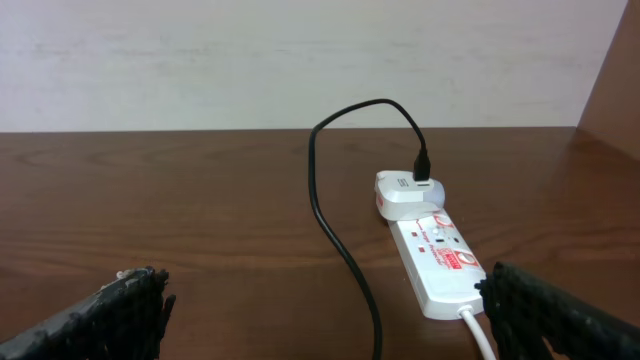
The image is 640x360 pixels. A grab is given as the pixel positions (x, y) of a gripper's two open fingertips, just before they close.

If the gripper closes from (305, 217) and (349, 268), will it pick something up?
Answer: No

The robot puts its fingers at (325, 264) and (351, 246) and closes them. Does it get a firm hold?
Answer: Yes

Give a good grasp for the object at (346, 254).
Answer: [[316, 259], [346, 240]]

